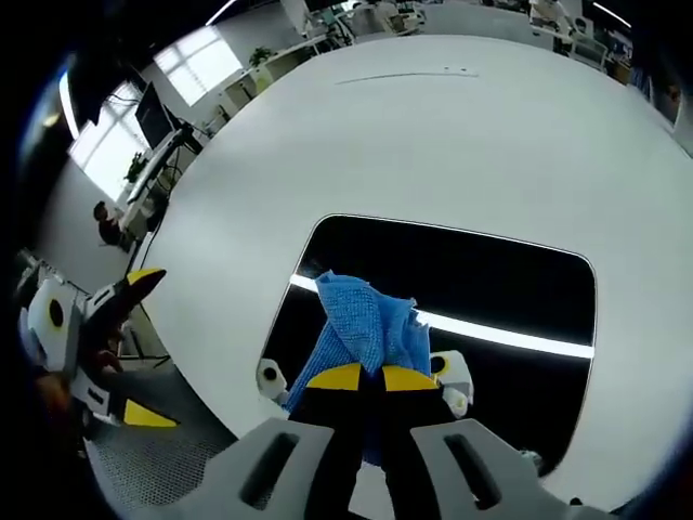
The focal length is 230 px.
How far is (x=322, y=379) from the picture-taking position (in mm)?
89

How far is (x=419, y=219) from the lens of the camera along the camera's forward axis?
172 millimetres

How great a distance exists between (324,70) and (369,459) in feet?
2.65

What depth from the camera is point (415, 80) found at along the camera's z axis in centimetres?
29.8

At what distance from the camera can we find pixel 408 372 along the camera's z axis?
0.311ft

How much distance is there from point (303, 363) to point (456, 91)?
15.60 inches

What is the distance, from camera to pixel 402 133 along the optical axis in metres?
0.23

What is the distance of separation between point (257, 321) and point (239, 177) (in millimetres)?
251

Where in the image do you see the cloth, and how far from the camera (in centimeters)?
(363,324), 10.9 centimeters

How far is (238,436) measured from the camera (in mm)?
137

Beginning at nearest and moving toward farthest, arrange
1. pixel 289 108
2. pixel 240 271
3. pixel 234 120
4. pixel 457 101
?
pixel 240 271 → pixel 457 101 → pixel 289 108 → pixel 234 120

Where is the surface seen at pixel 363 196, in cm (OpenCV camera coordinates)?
(0.4, -6.1, 20.1)

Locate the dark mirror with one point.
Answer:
(487, 282)

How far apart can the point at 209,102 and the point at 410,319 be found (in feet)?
16.36

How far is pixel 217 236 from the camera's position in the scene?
0.846ft

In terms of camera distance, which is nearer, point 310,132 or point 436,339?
point 436,339

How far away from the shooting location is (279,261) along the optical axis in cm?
20.0

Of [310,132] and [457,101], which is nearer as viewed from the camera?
[457,101]

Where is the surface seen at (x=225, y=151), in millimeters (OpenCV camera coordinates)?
(-305, -258, 410)
